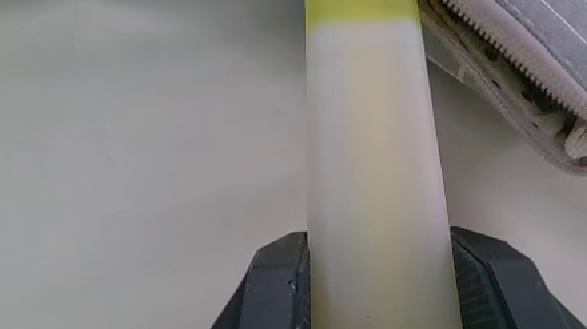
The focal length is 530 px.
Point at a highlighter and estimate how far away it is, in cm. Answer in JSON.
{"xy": [370, 233], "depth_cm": 8.8}
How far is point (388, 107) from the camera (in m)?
0.098
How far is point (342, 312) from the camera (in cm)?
8.3
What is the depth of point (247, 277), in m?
0.074
